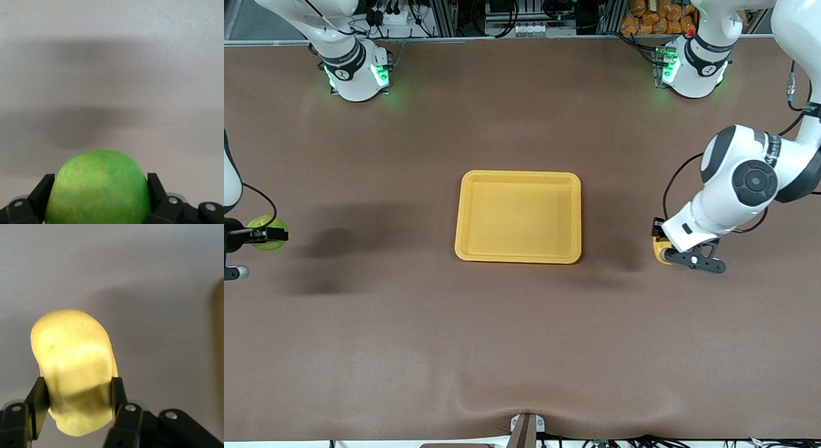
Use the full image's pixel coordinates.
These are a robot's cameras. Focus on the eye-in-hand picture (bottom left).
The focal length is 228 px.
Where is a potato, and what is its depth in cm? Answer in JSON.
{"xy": [73, 367], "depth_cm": 15.0}
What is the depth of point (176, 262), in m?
0.274
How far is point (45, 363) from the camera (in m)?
0.152
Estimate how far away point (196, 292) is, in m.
0.283
